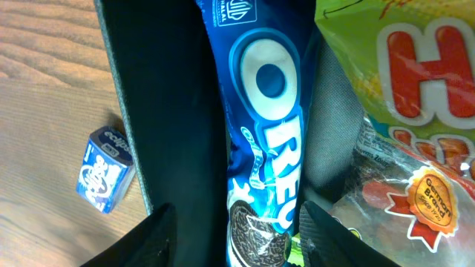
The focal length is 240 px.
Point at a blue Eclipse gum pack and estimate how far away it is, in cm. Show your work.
Position in the image: (107, 170)
Opposite edges: (82, 163), (133, 177)
Size in pixels = sqrt((133 - 82)**2 + (177 - 163)**2) = 53 px
True size ~ 4.0 cm
Depth = focal length * true size / size in pixels = 240 * 4.0 / 53 = 18.1 cm
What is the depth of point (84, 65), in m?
0.176
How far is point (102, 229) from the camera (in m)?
0.273
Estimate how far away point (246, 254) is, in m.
0.114
